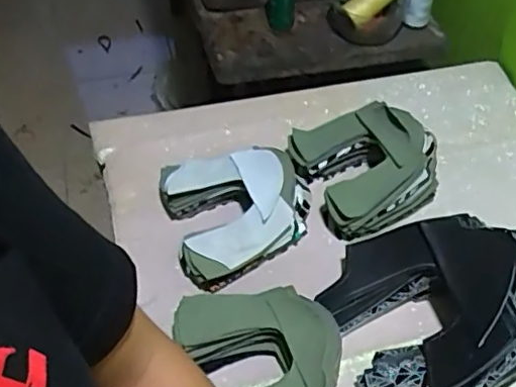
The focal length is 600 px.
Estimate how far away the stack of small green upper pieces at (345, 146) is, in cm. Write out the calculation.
Edges: (305, 181), (421, 123)
True size: about 16.1 cm
Apparent size = sqrt((421 - 305)^2 + (181 - 123)^2) = 130 px
Distance from the camera = focal length * true size / apparent size = 600 * 16.1 / 130 = 74.3 cm
